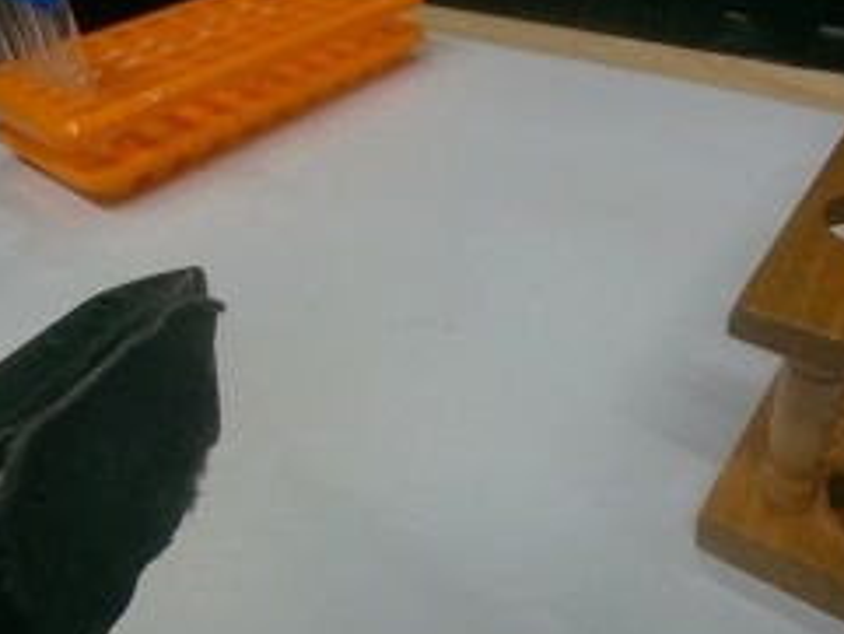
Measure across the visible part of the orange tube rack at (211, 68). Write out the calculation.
Actual size ~ 22.5 cm
Edges: (11, 148), (396, 16)
Size in the image = sqrt((396 - 11)**2 + (148 - 16)**2) = 407 px
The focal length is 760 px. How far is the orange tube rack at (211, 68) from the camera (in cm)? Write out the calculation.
Distance from the camera = focal length * actual size / size in the image = 760 * 22.5 / 407 = 42.0 cm
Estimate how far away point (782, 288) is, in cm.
15.6
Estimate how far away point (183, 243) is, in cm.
34.8
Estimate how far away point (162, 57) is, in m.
0.416
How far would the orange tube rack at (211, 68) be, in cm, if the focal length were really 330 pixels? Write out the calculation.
Distance from the camera = focal length * actual size / size in the image = 330 * 22.5 / 407 = 18.2 cm
